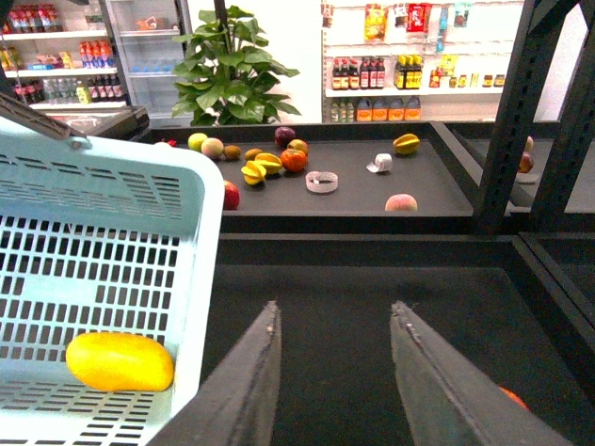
Straight-line distance, the surface at (339, 421) to the mango seen at (120, 361): 306 millimeters.
The picture puts the fruit shelf seen at (353, 198) at a depth of 1079 millimeters.
The estimated depth of the mango seen at (120, 361) from the camera is 426 millimeters.
The depth of the surface at (79, 331) exceeds that of the surface at (93, 425) by 121 millimeters.
